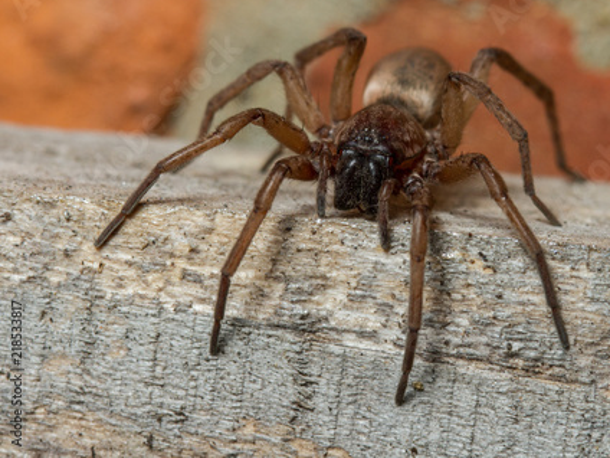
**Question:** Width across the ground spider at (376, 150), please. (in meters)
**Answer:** 0.018

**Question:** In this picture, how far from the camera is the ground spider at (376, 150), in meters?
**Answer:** 0.044

